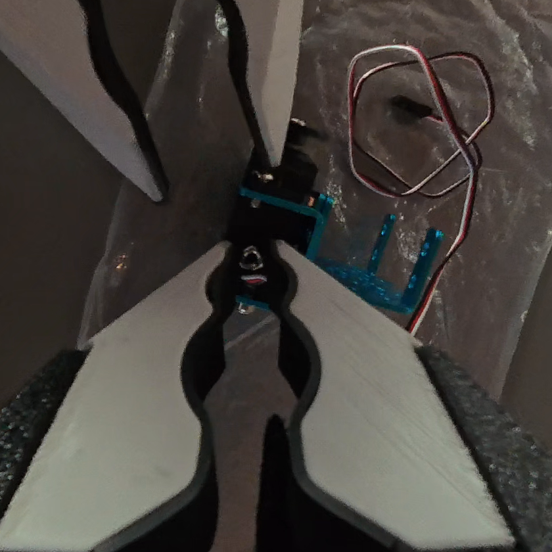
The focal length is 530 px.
Need depth of the point at (7, 367) from the camera. approximately 0.184 m
Depth reading at the point at (244, 341)? approximately 0.203 m
Does the point at (246, 476) fall at a range of less than 0.5 m from the camera? True or false? true
Along the viewing direction, how far away is the point at (241, 541)? approximately 0.210 m
How far apart are the point at (241, 541) and the point at (244, 341) in real space, point to point? approximately 0.083 m
